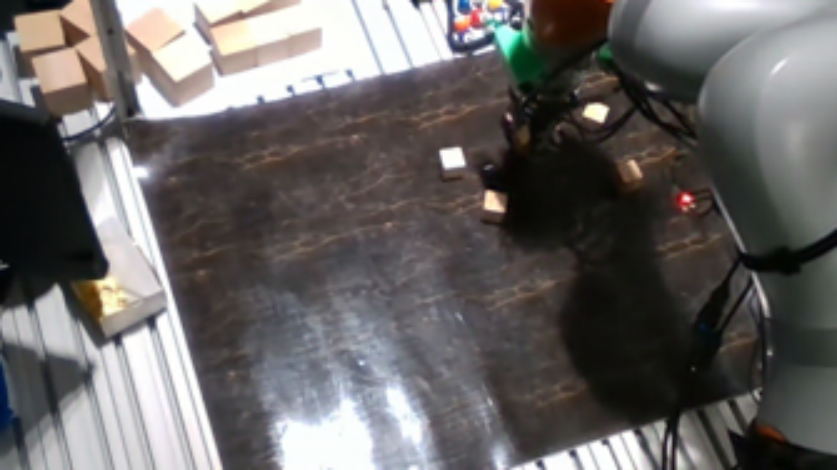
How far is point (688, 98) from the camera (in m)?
1.071
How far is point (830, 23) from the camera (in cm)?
92.0
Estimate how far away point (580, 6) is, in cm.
120.6
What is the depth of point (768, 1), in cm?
100.6
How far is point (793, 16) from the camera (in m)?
0.989
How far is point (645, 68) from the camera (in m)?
1.071
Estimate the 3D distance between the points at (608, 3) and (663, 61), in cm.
19.0
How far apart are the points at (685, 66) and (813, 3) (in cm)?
12.1
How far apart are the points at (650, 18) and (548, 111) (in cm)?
41.2
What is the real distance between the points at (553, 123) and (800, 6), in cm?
51.9
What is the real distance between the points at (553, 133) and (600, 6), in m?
0.289
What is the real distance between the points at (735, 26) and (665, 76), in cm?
7.8
